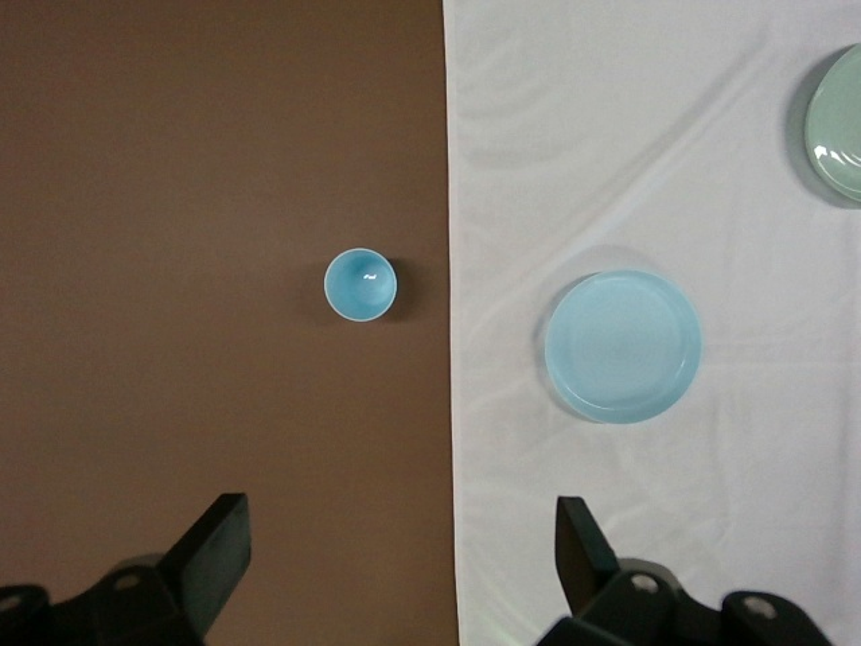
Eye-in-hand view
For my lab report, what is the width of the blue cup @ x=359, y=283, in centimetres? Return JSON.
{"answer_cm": 8.7}
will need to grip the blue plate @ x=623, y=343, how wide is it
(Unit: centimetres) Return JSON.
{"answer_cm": 18.8}
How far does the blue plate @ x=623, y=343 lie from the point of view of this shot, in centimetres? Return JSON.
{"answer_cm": 62.7}
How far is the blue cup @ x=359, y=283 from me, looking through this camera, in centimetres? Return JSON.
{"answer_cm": 62.2}
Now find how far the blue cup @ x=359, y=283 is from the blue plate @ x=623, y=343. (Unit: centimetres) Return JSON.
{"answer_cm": 32.5}
